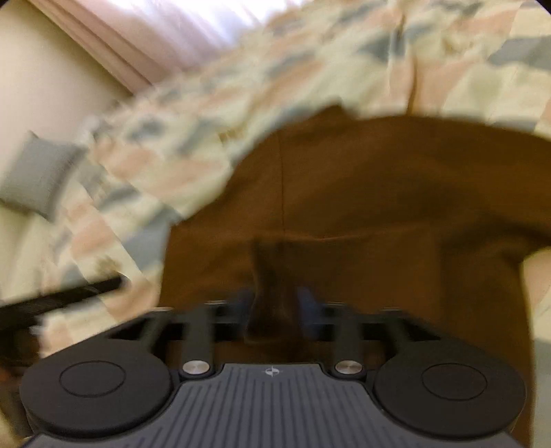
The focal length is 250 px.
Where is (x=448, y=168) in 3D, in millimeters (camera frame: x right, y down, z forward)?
(152, -55, 181)

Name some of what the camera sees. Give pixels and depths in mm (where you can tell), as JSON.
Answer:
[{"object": "grey pillow", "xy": [37, 179]}, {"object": "brown garment", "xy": [378, 192], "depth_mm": 210}]

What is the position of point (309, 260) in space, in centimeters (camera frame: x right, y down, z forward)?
(3.1, 2.4, 22.1)

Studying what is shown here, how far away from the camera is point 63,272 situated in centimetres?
44.3

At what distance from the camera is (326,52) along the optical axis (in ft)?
1.256

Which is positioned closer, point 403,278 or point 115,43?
point 403,278

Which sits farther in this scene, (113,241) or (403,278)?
(113,241)

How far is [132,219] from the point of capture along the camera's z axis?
0.467 meters

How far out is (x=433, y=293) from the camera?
15.5 centimetres

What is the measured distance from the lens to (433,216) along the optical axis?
6.97 inches

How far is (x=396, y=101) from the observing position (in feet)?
0.843

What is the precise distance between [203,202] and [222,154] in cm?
10.7

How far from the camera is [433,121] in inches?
7.96

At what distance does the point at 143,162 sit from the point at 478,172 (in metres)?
0.706

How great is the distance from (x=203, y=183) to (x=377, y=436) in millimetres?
421

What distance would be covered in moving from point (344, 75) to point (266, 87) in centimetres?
16.2

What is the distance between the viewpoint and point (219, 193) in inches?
14.55

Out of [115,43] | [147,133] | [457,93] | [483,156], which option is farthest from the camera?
[115,43]
